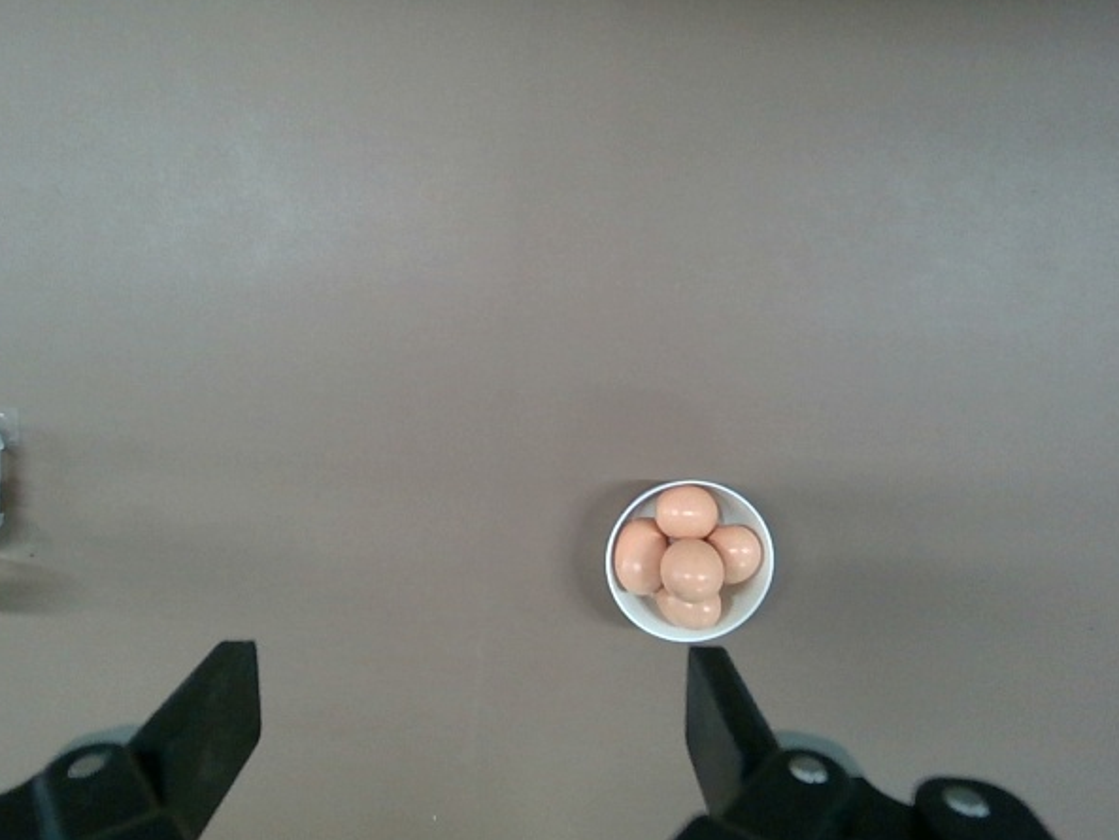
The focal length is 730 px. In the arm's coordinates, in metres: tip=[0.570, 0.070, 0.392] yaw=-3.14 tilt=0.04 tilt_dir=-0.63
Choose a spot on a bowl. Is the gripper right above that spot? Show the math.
Bowl: at (738, 510)
Where the gripper would land: (526, 428)
Offset right in the image: about 0.153 m
Offset up in the image: about -0.058 m
Image right, in the arm's axes = (cos(yaw), sin(yaw)) = (cos(-3.14), sin(-3.14)) = (-1.000, -0.002)
Image up, in the arm's axes = (-sin(yaw), cos(yaw)) = (0.002, -1.000)
Move = offset right * image right + offset up * image up = 0.153 * (-1.000, -0.002) + (-0.058) * (0.002, -1.000) = (-0.153, 0.058) m
Target = tip + move = (0.570, 0.070) + (-0.153, 0.058) = (0.417, 0.128) m
Length of the move = sqrt((-0.153)^2 + 0.058^2) = 0.164 m
Lined up (within 0.02 m)? 0.164 >= 0.02, so no
